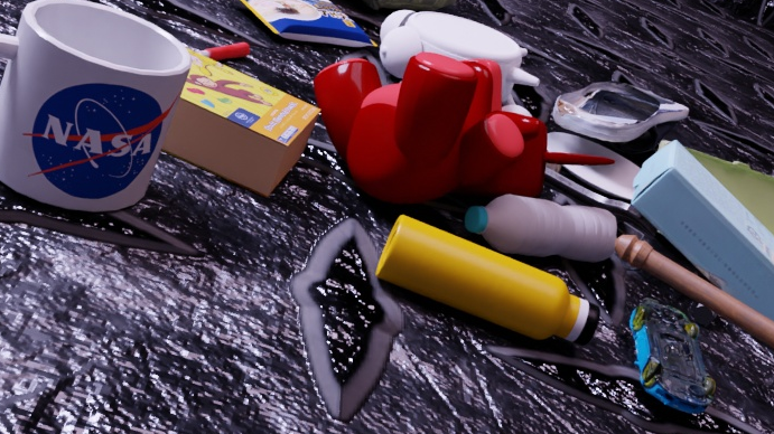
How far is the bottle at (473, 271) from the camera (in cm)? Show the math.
Edges: (384, 244), (596, 328)
Real span: about 14.7 cm
Span in pixels = sqrt((596 - 384)^2 + (328 - 244)^2) = 228 px
Focal length: about 1030 px
Depth = focal length * real span / span in pixels = 1030 * 14.7 / 228 = 66.4 cm
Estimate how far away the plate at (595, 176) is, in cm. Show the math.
Edges: (547, 142), (632, 187)
Real span: about 9.8 cm
Span in pixels = sqrt((632 - 547)^2 + (187 - 142)^2) = 96 px
Depth = focal length * real span / span in pixels = 1030 * 9.8 / 96 = 105.1 cm
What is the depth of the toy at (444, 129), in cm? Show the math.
Edges: (347, 170), (611, 159)
Real span: about 20.3 cm
Span in pixels = sqrt((611 - 347)^2 + (170 - 159)^2) = 264 px
Depth = focal length * real span / span in pixels = 1030 * 20.3 / 264 = 79.2 cm
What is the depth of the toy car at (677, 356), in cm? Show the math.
Edges: (651, 298), (686, 413)
Real span: about 8.1 cm
Span in pixels = sqrt((686 - 651)^2 + (413 - 298)^2) = 120 px
Depth = focal length * real span / span in pixels = 1030 * 8.1 / 120 = 69.5 cm
